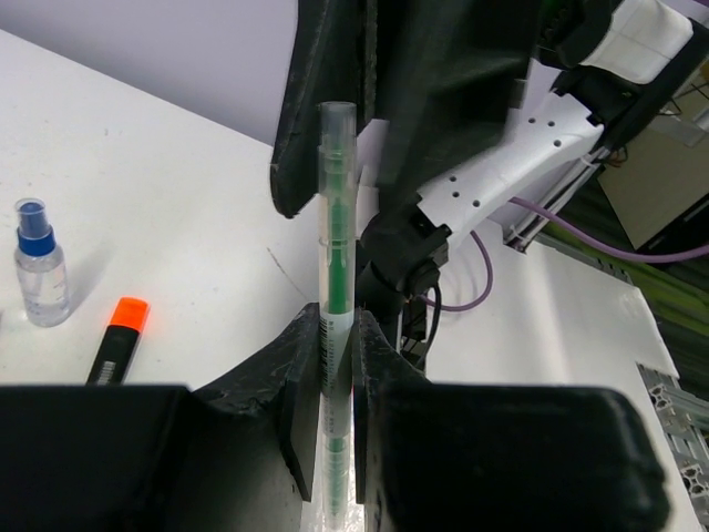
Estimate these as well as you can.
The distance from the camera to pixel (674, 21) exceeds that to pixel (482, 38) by 21.7 cm.
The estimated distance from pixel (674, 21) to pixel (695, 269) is 350.1 cm.
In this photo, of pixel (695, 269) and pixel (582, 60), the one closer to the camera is pixel (582, 60).
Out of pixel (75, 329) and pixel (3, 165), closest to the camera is pixel (75, 329).
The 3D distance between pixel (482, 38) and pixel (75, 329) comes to 40.2 cm.
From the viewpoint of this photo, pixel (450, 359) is 54.0 cm away.
